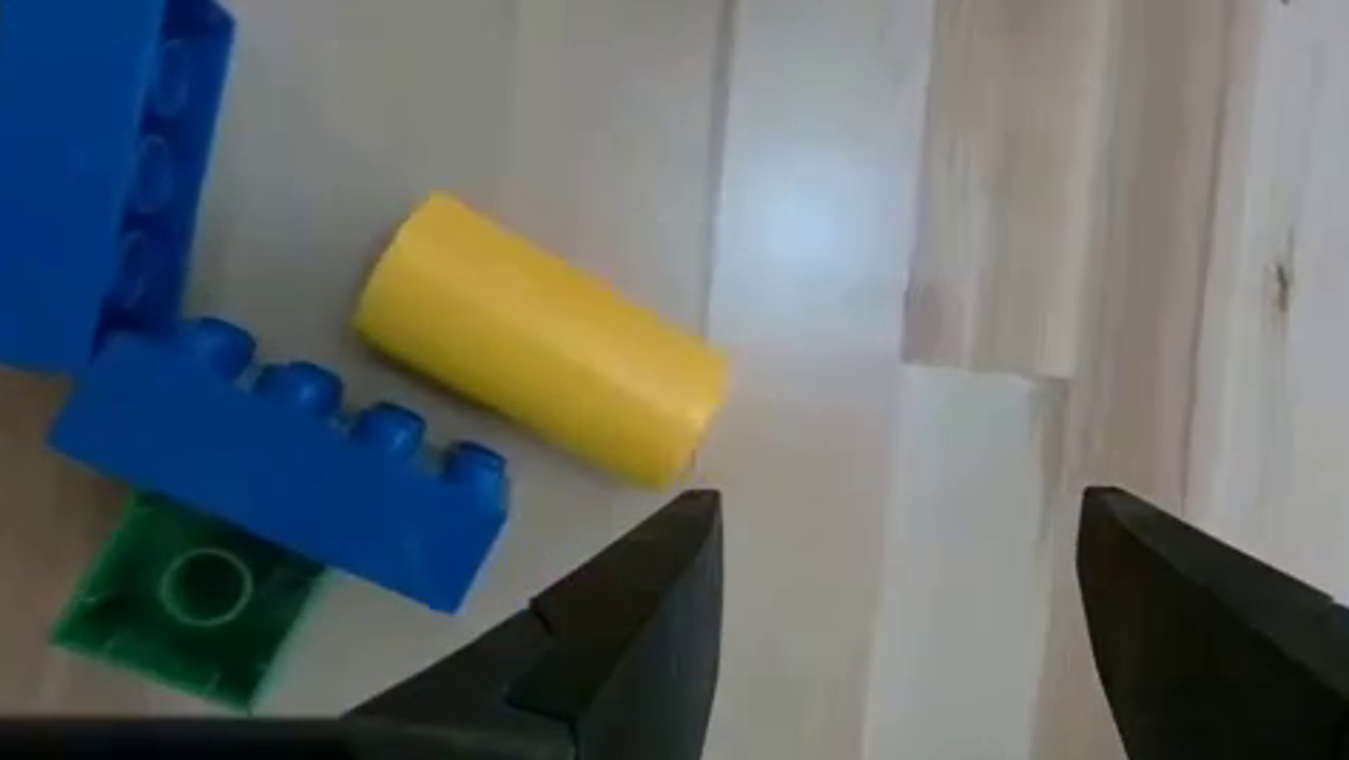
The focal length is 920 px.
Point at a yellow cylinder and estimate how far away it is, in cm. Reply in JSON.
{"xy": [539, 337], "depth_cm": 15.7}
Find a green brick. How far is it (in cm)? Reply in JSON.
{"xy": [183, 593], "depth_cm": 14.8}
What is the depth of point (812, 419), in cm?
20.0
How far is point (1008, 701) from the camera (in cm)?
21.7
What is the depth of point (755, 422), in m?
0.196
